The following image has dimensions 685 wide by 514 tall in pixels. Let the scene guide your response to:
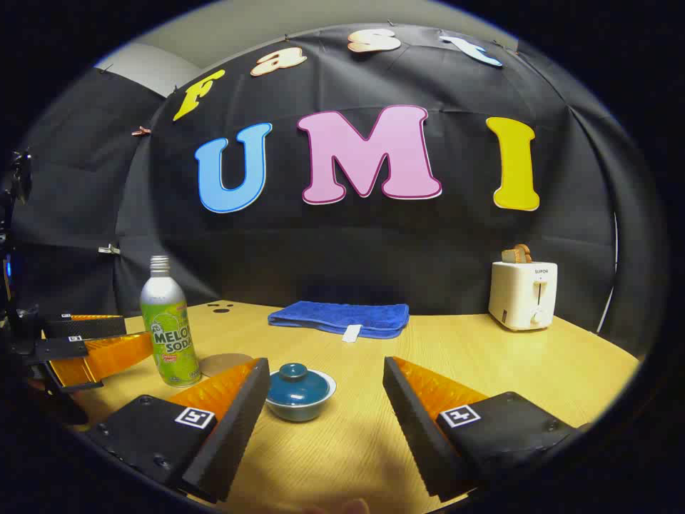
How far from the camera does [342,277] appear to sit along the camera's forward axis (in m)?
0.663

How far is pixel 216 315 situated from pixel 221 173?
1.882ft

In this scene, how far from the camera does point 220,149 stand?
69.0 centimetres

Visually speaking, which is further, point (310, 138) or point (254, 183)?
point (254, 183)

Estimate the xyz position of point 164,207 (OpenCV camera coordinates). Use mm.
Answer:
(-858, -285, 839)

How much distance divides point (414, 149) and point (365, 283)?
0.445 meters

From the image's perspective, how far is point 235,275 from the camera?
778 mm

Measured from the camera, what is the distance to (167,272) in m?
0.219

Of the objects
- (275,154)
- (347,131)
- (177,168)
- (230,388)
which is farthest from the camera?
(177,168)

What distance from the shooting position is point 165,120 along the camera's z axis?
78.7 cm

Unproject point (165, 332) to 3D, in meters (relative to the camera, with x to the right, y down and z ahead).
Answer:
(-0.207, 0.100, 0.195)

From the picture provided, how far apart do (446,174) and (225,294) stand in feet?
2.942

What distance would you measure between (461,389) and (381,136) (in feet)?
2.098

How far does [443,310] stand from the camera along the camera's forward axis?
0.592 meters

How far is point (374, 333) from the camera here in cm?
46.0

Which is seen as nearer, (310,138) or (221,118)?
(310,138)

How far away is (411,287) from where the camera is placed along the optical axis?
610mm

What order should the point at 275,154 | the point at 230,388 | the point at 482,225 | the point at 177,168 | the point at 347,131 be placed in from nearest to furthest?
the point at 230,388 → the point at 482,225 → the point at 347,131 → the point at 275,154 → the point at 177,168

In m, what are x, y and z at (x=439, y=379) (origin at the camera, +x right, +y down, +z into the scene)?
(0.057, 0.078, 0.104)

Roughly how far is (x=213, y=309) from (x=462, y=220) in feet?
2.805

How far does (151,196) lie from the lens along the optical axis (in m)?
0.850

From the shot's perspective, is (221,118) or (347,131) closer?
(347,131)

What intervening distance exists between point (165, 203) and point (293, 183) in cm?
72.5
